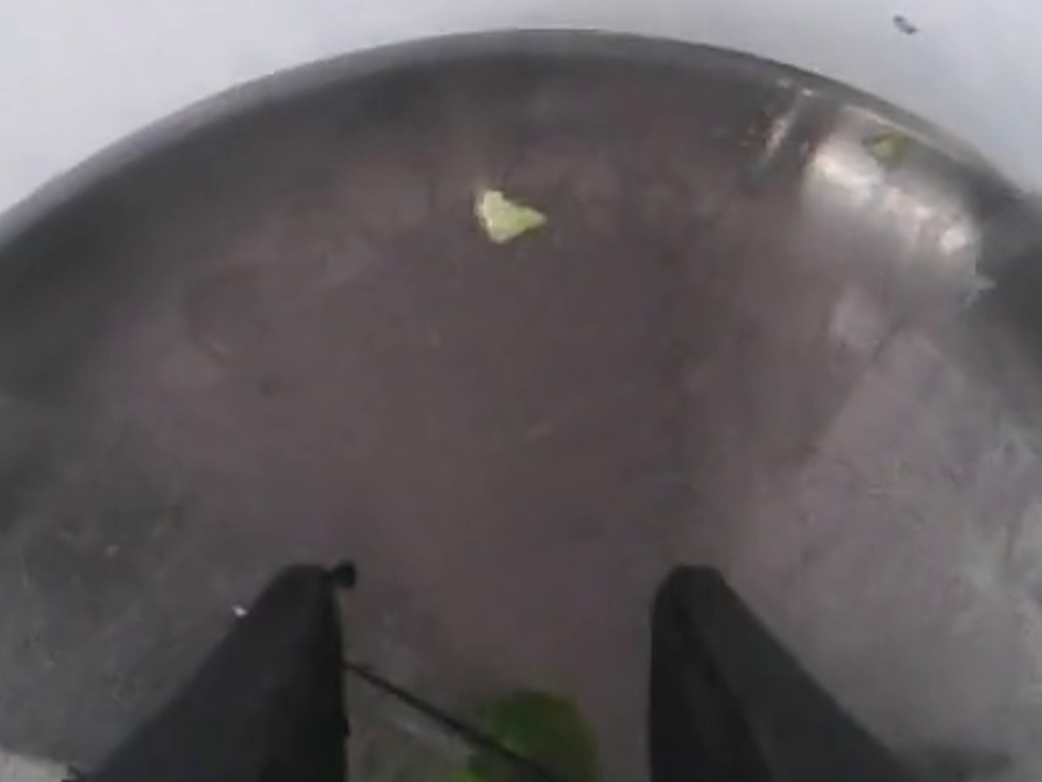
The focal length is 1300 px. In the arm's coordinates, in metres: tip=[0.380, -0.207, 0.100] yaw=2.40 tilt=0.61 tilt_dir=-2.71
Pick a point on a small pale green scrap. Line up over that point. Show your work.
Small pale green scrap: at (506, 219)
Where the gripper would land: (356, 628)
Error right in the picture: about 0.022 m
Error up in the picture: about 0.063 m
Picture right, in the arm's axes = (cos(yaw), sin(yaw)) = (cos(2.40), sin(2.40)) = (-0.737, 0.675)
Picture up, in the arm's axes = (-sin(yaw), cos(yaw)) = (-0.675, -0.737)
Move = error right * picture right + error up * picture up = 0.022 * (-0.737, 0.675) + 0.063 * (-0.675, -0.737) = (-0.059, -0.032) m
Goal = tip + move = (0.380, -0.207) + (-0.059, -0.032) = (0.321, -0.239) m
Distance to move = sqrt((-0.059)^2 + (-0.032)^2) = 0.067 m
Lined up already (within 0.02 m)? 0.067 >= 0.02, so no
